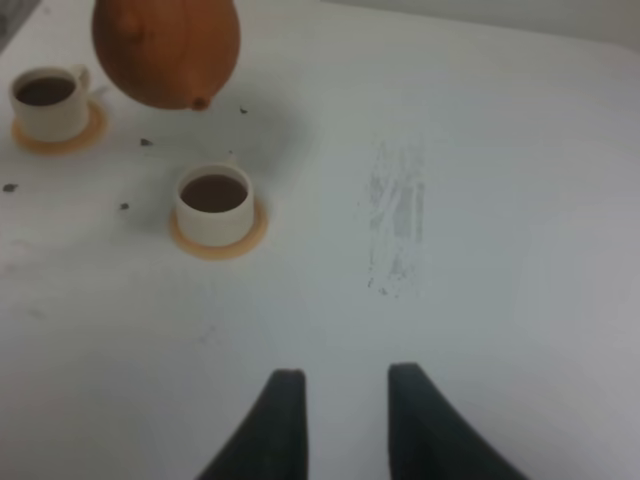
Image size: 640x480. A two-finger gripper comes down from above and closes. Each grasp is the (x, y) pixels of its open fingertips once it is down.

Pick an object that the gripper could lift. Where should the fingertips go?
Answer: [[163, 219], [266, 213]]

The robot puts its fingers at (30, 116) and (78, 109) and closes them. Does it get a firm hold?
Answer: No

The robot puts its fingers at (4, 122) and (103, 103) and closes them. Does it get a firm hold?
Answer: Yes

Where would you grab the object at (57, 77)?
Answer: [[3, 123], [103, 103]]

